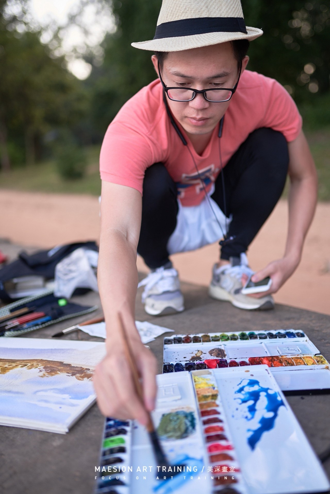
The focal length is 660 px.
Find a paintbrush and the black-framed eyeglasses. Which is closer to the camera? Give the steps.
Paintbrush: at (140, 393), depth ≈ 81.4 cm
Black-framed eyeglasses: at (193, 92), depth ≈ 108.4 cm
Compare the depths: 81.4 < 108.4
Closer: paintbrush
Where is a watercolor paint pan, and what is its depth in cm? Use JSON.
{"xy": [237, 350], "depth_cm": 110.6}
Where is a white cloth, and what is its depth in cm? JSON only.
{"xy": [141, 327], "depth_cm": 124.5}
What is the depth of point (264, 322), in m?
1.251
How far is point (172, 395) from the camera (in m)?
0.946
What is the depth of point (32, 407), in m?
0.999
